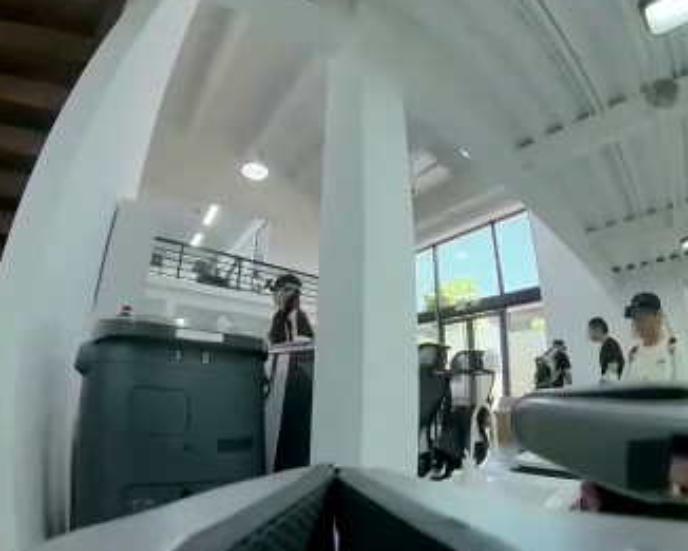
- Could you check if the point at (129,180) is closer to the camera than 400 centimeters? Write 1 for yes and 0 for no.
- 1
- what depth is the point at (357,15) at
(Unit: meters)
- 1.281 meters
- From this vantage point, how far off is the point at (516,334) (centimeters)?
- 569.6 centimeters
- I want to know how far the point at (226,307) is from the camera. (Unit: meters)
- 5.666 meters
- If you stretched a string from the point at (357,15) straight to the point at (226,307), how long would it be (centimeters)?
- 524.0 centimeters
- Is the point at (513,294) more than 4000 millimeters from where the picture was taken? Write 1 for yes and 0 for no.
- 1
